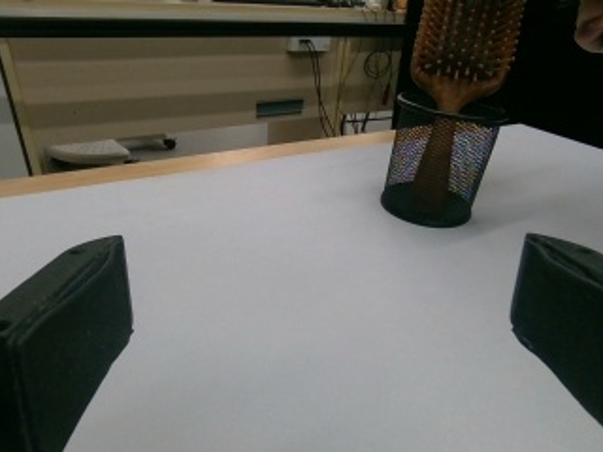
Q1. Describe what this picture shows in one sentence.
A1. A brown hairbrush stands handle-down in a black mesh cup on a white table, with two dark gripper fingers at the left and right edges and a workbench in the background.

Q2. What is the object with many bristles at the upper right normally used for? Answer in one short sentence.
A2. It is normally used for brushing and detangling hair.

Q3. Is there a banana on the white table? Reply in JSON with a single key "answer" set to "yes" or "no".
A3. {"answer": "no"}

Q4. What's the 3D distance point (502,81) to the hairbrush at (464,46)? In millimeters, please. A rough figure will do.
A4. 47 millimetres

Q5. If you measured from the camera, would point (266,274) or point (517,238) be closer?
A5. Point (266,274)

